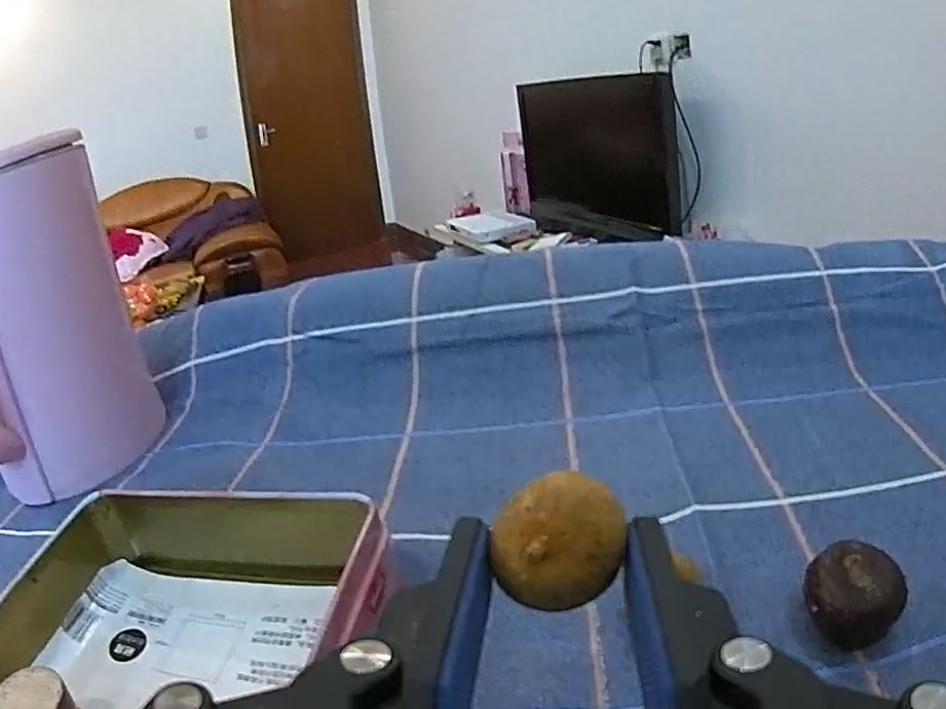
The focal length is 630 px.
### If the robot grabbed at the view's centre and missed the dark purple fruit at [855, 592], which way should the next attempt move, right or left?
right

### If the gripper were lined up over the lilac kettle at [29, 313] but meant to reach the dark purple fruit at [855, 592], which way should it shift in the image, right or left?
right

### After a vertical flip of this frame, where would the open tin box at [234, 528] appear: right or left?
left

### Which is horizontally closer to the image's left edge, the yellow-brown fruit at [560, 545] or the lilac kettle at [29, 313]?
the lilac kettle

